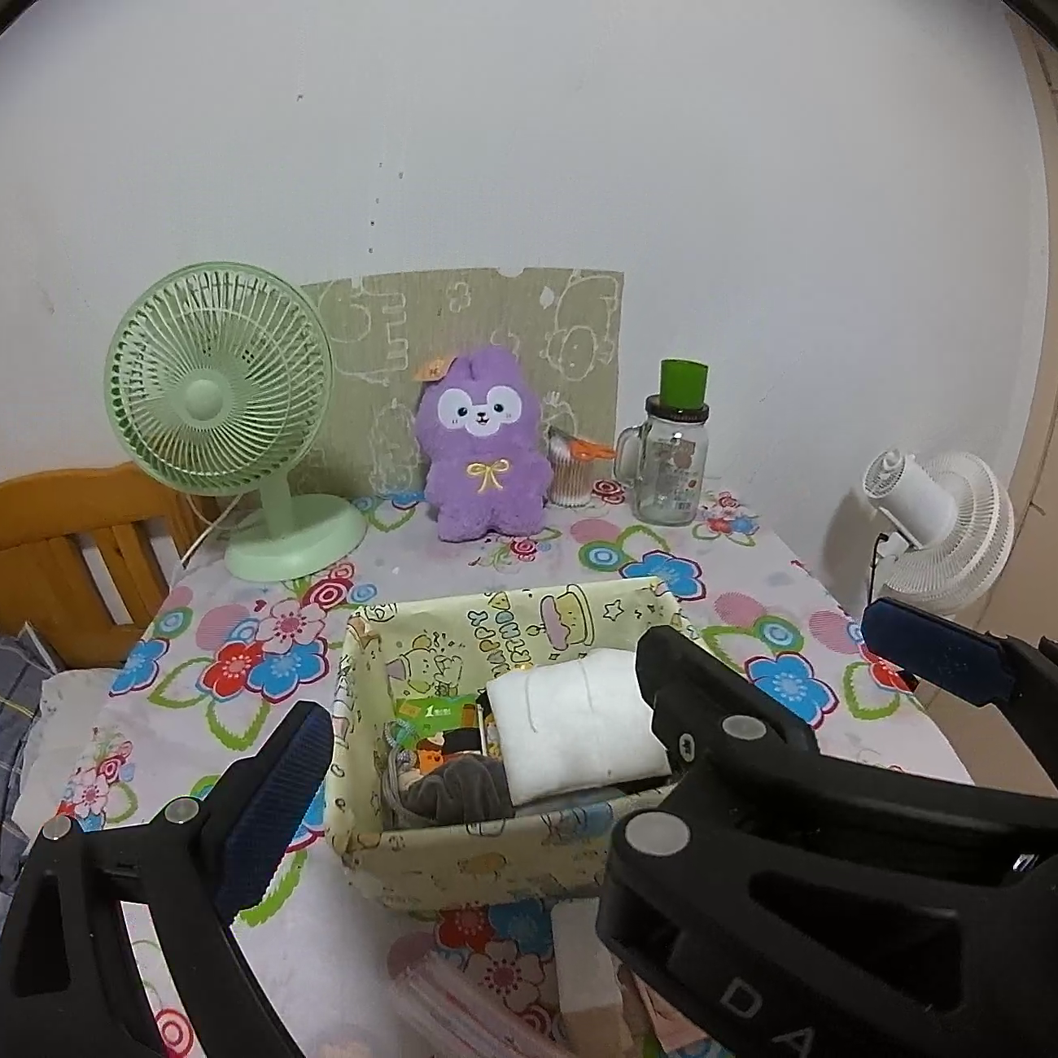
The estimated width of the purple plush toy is 5 in.
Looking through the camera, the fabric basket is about 12 in away.
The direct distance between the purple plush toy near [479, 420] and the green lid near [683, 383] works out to 9 in.
